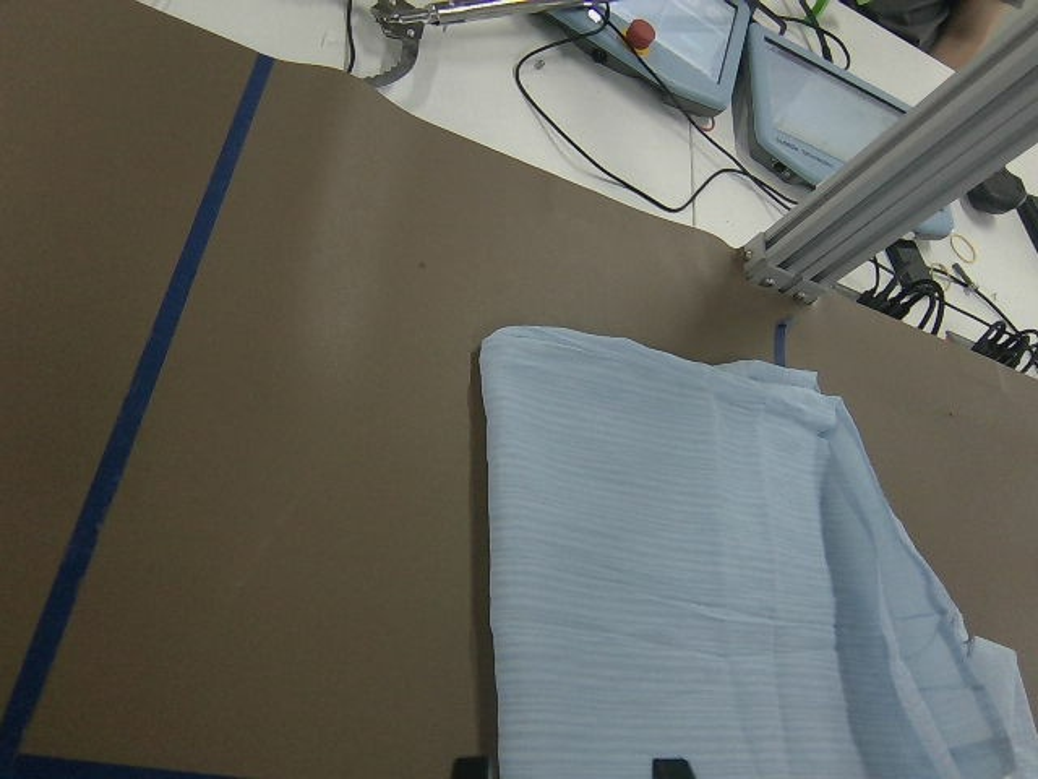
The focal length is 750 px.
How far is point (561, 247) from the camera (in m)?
0.514
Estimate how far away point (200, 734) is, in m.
0.307
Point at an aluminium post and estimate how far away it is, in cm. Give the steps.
Pixel: (891, 179)
Endpoints: (886, 132), (949, 204)
Span in the image = sqrt((949 - 886)^2 + (204 - 132)^2) = 96 px
Physical span: about 6.3 cm
Depth = focal length * physical span / span in the image = 750 * 6.3 / 96 = 49.2 cm
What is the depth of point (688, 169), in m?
0.787
